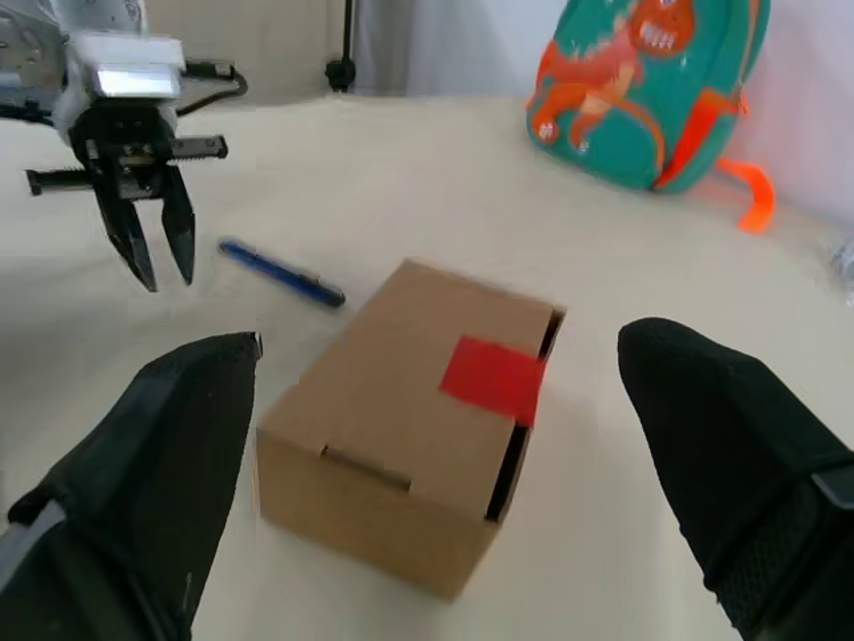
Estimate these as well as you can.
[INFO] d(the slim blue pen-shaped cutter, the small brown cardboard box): 22.6cm.
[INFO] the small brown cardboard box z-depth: 18.8cm.
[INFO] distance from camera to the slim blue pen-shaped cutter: 37.4cm.
